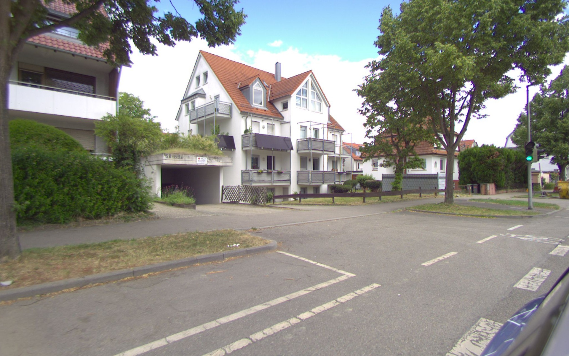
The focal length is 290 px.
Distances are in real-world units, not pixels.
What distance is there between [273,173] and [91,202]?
17201mm

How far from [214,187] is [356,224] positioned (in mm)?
11097

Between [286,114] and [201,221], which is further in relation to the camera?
[286,114]

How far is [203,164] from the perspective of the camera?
53.0ft

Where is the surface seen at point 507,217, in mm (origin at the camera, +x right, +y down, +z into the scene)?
(8795, 1606, 11394)

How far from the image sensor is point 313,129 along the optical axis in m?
28.0

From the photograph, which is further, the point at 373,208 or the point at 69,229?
the point at 373,208

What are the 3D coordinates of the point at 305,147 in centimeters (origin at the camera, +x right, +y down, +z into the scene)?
(215, -224, 2537)

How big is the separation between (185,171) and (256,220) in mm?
13680

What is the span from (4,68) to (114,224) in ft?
14.1

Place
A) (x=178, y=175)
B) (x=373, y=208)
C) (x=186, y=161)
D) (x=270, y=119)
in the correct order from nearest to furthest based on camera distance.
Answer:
(x=373, y=208) < (x=186, y=161) < (x=178, y=175) < (x=270, y=119)

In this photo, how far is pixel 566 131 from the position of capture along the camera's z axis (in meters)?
30.7

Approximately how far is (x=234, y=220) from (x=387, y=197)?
11756 millimetres

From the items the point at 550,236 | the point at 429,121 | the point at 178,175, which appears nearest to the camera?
the point at 550,236

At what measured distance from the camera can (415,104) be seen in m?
17.5

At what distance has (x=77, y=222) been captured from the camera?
7.35 meters

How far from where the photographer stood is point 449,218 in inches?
432

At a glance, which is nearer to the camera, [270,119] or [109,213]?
[109,213]

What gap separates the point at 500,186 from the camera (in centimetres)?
3005

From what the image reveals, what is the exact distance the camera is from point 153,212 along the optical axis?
34.3 feet

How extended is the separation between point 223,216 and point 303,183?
55.3 feet

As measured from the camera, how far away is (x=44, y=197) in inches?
273

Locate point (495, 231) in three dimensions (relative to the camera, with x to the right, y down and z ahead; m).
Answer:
(6.20, 1.59, 8.51)
